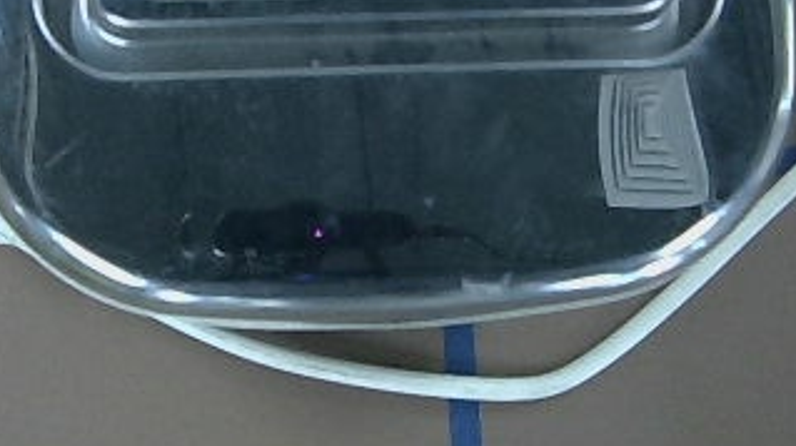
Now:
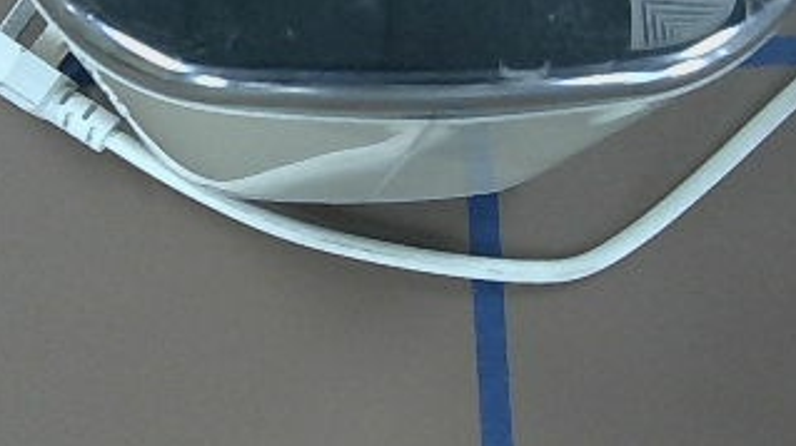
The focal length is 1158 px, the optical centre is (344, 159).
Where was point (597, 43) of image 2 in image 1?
[557, 254]
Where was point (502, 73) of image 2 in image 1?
[464, 285]
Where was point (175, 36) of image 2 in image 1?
[139, 255]
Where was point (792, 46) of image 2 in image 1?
hidden
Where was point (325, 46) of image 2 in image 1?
[288, 264]
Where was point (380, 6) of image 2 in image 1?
[342, 223]
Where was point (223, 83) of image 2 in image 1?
[187, 301]
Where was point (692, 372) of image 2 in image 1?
out of view
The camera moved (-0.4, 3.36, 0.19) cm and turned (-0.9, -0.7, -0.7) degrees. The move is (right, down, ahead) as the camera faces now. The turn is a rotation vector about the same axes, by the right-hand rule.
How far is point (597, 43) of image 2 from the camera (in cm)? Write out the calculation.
Same point in image 1: (557, 254)
Lens distortion: small
With the camera's turn undone = (557, 254) rotated by (0.9, 0.7, 0.7) degrees = (570, 239)
Shift in y = 239 - 43 = 196 px
Pixels from centre = 239 - 159 = 80 px
Depth = (focal length * move down - pixels from centre * move ahead) / shift = (1158 * 3.36 - 80 * 0.19) / 196 = (3890.88 - 15.2) / 196 = 3875.68 / 196 = 19.8 cm
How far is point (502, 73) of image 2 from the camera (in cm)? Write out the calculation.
Same point in image 1: (464, 285)
Lens distortion: small
With the camera's turn undone = (464, 285) rotated by (0.9, 0.7, 0.7) degrees = (477, 268)
Shift in y = 268 - 73 = 195 px
Pixels from centre = 268 - 159 = 109 px
Depth = (focal length * move down - pixels from centre * move ahead) / shift = (1158 * 3.36 - 109 * 0.19) / 195 = (3890.88 - 20.71) / 195 = 3870.17 / 195 = 19.8 cm
